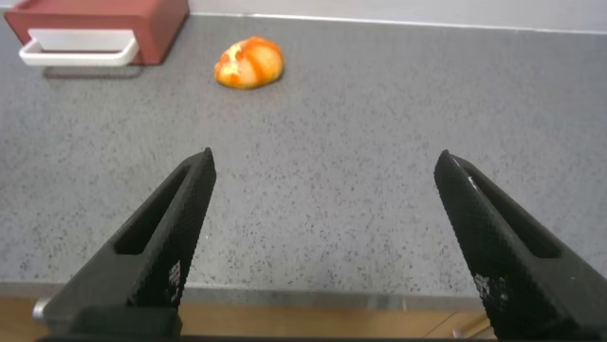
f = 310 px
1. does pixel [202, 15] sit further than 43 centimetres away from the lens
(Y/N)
Y
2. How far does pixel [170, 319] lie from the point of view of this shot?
6.2 centimetres or so.
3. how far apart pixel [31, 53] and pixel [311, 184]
44.9 centimetres or so.
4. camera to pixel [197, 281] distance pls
That's 26.7 centimetres.
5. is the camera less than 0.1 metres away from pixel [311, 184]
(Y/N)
N
